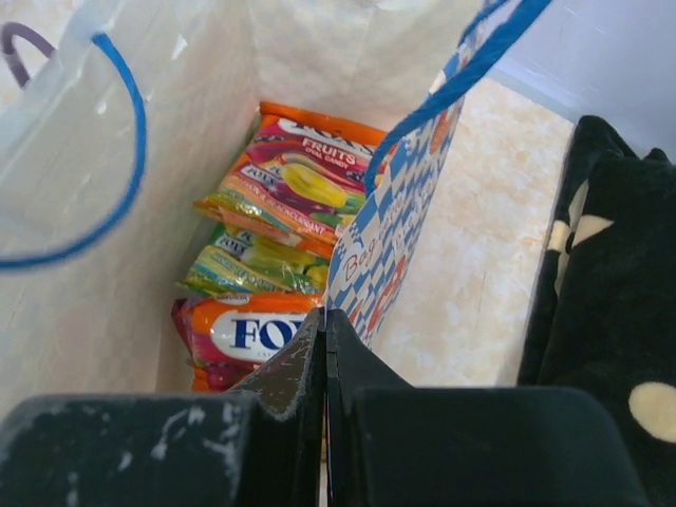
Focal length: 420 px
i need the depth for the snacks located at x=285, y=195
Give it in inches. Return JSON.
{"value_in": 11.3}
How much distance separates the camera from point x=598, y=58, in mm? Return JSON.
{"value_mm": 469}
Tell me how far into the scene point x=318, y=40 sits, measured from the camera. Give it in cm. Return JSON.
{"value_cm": 27.5}
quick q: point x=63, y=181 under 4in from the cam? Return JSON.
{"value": false}
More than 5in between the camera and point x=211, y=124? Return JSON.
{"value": true}
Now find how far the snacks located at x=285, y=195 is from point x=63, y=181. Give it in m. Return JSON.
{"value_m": 0.139}
